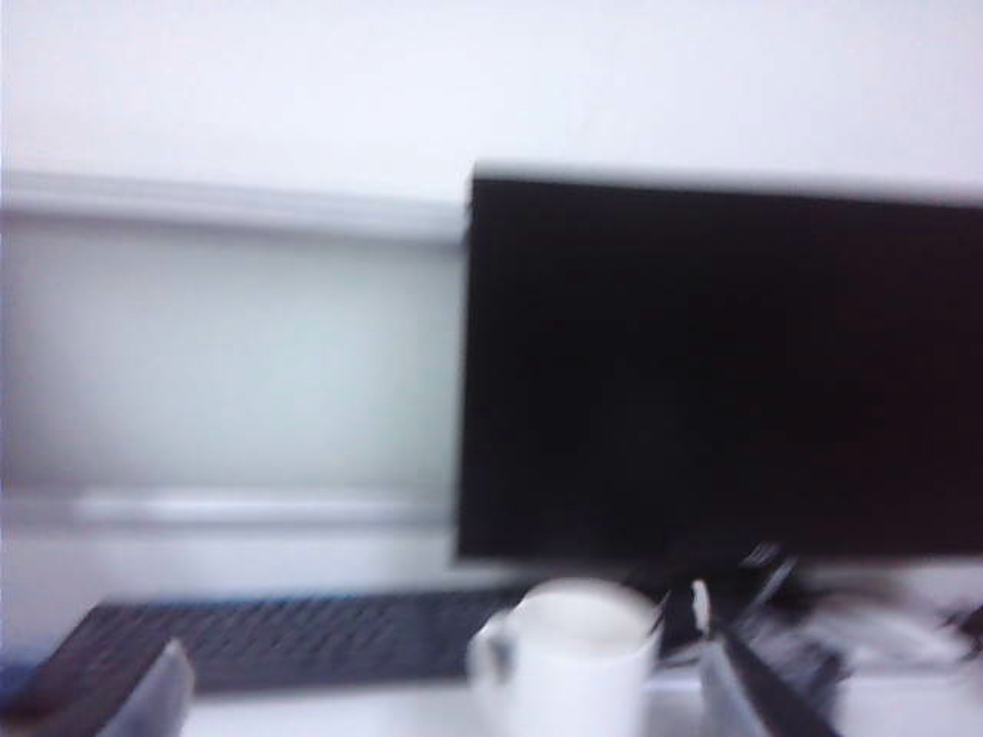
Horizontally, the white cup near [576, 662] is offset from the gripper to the right.
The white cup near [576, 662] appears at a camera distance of 37.7 cm.
